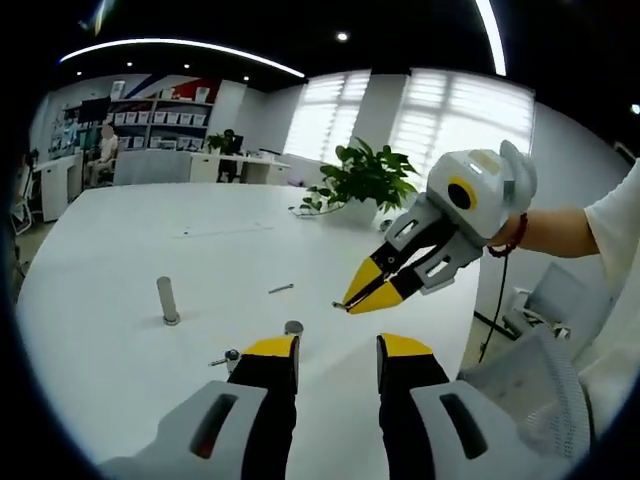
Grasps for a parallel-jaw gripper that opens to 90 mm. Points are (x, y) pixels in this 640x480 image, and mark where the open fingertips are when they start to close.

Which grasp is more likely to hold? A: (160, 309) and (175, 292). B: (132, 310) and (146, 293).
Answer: A

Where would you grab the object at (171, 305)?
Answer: [[153, 296], [182, 304]]

